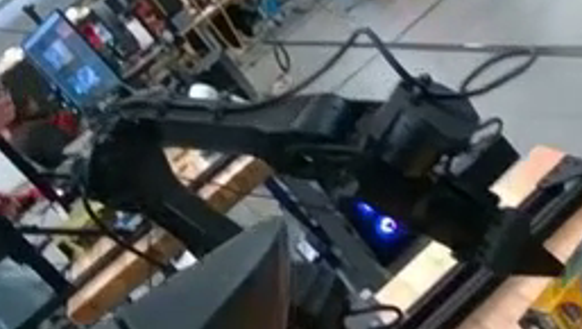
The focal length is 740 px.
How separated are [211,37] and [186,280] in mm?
5268

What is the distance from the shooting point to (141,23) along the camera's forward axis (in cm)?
514.0

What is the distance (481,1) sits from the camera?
15.862ft

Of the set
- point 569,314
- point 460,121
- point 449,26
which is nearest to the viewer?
point 460,121

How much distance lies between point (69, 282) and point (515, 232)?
70.25 inches

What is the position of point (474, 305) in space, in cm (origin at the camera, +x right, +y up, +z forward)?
(21.5, -16.4, 84.5)

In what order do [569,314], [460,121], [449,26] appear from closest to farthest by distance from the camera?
[460,121], [569,314], [449,26]

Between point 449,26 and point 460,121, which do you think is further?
point 449,26

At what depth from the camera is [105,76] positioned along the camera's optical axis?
3368 mm

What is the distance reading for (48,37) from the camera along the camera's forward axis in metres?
3.416

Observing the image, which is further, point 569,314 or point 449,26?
point 449,26

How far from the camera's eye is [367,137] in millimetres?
623

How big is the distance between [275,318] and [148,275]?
202.0 centimetres

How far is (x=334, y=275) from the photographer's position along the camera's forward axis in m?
0.828

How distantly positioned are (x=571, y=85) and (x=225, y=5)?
2867 millimetres

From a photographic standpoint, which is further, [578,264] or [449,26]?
[449,26]

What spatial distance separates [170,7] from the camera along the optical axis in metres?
5.153

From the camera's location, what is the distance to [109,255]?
217.1 centimetres

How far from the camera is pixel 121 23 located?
5.113m

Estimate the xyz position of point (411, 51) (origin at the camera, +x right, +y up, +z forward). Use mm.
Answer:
(802, 750, 4798)

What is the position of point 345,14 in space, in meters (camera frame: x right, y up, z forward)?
(0.444, 1.186, 5.801)

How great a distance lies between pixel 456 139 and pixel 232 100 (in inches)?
8.78

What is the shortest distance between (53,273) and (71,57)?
1.428 meters
